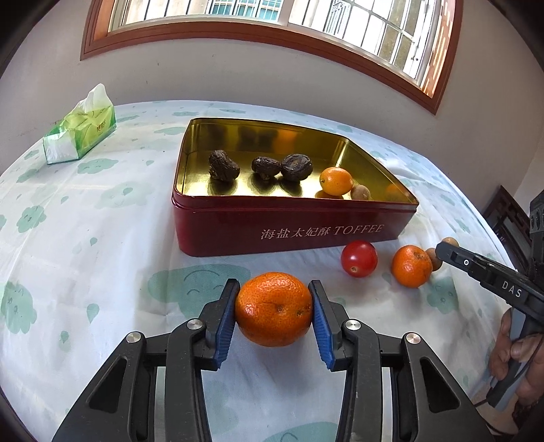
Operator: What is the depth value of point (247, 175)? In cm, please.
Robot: 23.7 cm
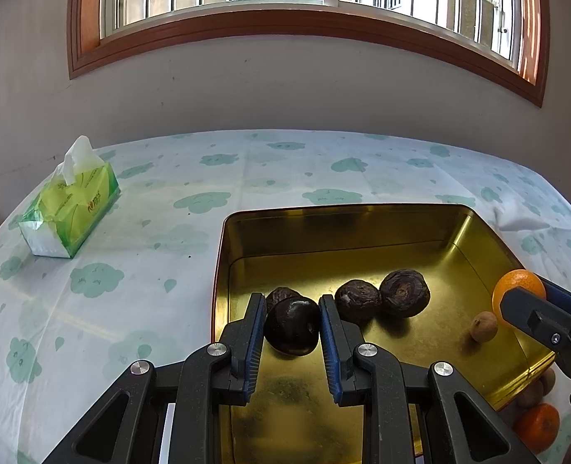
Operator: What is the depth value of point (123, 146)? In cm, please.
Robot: 46.6 cm
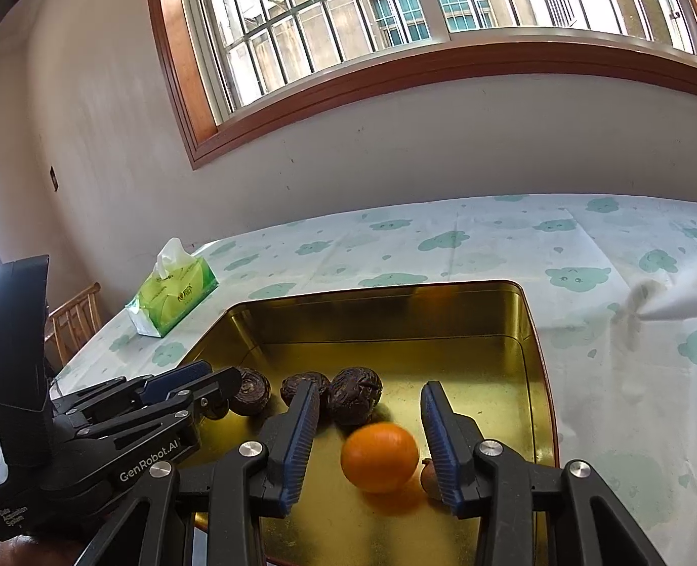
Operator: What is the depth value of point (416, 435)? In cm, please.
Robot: 16.1 cm
